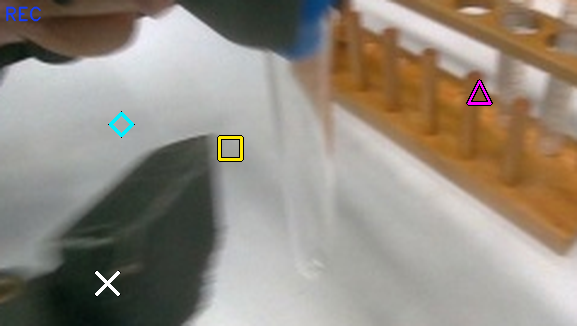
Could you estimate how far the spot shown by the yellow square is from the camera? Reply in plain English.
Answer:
Depth: 35.4 cm.
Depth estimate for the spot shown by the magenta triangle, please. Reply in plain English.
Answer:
About 25.9 cm.
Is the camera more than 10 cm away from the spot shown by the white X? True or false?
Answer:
false
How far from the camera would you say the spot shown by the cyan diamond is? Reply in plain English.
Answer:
The camera is 38.9 cm from the spot shown by the cyan diamond.
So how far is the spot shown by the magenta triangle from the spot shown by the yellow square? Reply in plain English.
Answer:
roughly 16.7 cm
